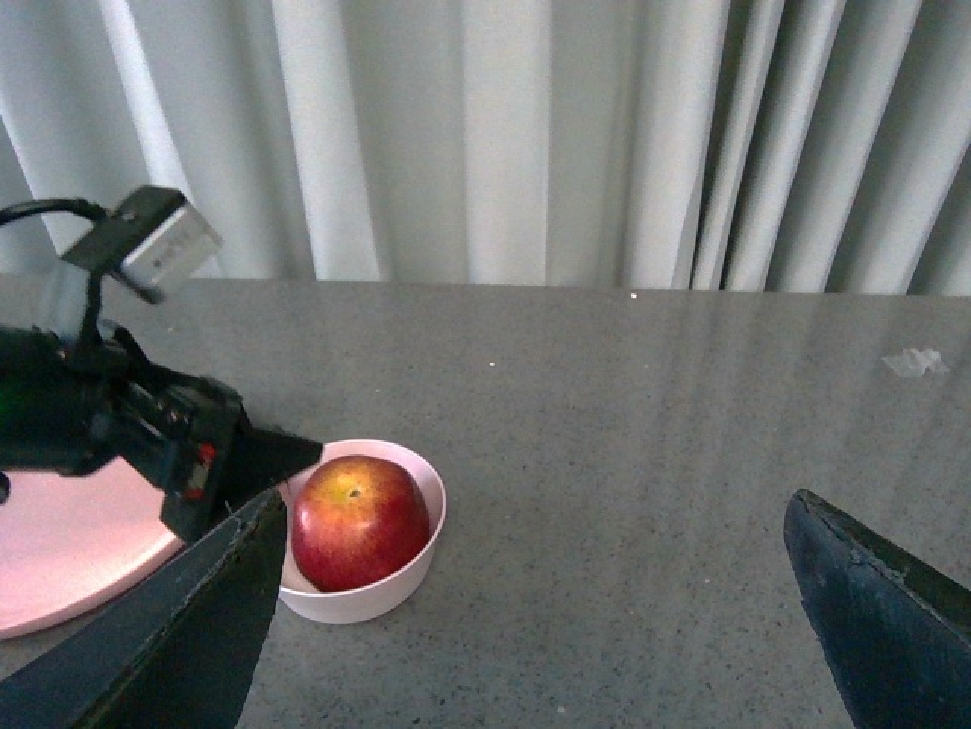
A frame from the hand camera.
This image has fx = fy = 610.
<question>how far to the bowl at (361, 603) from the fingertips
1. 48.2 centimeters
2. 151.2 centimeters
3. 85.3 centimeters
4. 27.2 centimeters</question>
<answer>4. 27.2 centimeters</answer>
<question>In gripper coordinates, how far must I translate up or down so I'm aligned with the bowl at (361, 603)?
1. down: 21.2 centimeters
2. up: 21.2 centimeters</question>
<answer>1. down: 21.2 centimeters</answer>
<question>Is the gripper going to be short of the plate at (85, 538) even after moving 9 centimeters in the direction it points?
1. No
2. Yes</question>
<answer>2. Yes</answer>
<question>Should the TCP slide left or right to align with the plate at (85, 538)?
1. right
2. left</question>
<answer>2. left</answer>
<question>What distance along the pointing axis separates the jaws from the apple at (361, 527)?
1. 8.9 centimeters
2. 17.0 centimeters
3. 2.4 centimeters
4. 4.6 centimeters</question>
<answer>2. 17.0 centimeters</answer>
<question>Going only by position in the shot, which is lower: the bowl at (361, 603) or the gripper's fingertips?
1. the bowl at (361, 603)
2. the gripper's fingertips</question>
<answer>1. the bowl at (361, 603)</answer>
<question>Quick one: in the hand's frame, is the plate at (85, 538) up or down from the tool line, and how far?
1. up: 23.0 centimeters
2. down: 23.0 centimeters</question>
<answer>2. down: 23.0 centimeters</answer>
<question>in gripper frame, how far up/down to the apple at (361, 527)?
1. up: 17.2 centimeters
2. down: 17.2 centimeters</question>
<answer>2. down: 17.2 centimeters</answer>
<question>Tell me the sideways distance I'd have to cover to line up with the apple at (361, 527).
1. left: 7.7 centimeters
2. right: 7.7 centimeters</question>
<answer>1. left: 7.7 centimeters</answer>
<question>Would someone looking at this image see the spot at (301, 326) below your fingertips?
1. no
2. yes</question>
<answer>1. no</answer>
